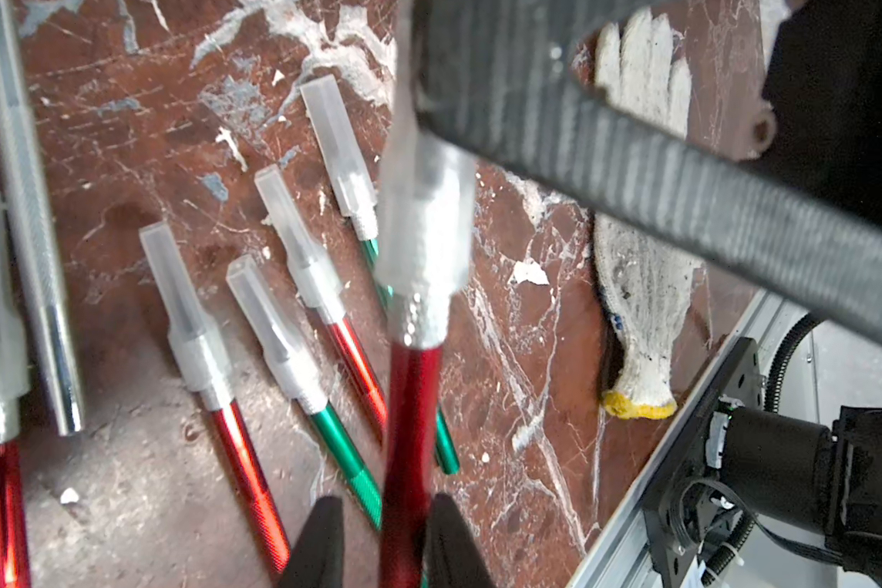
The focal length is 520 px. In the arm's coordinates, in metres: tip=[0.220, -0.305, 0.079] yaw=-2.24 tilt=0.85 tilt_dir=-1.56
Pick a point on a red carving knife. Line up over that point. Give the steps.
Red carving knife: pixel (403, 446)
Where the gripper would land: (239, 432)
Gap right in the picture ≈ -0.013 m (as if seen from straight overhead; perspective puts the point's pixel right of the landing spot)
Gap up in the picture ≈ 0.021 m (as if seen from straight overhead; perspective puts the point's pixel below the landing spot)
Picture right, in the arm's axes = (cos(yaw), sin(yaw)) = (cos(-2.24), sin(-2.24)) = (-0.620, -0.784)
Picture up, in the arm's axes = (-sin(yaw), cos(yaw)) = (0.784, -0.620)
Move = gap right × picture right + gap up × picture up = -0.013 × (-0.620, -0.784) + 0.021 × (0.784, -0.620) = (0.025, -0.003) m
Goal = tip + move = (0.220, -0.305) + (0.025, -0.003) = (0.245, -0.308) m
Distance to move = √(0.025² + (-0.003)²) = 0.025 m
Lined up already (within 0.02 m)? 0.025 ≥ 0.02, so no
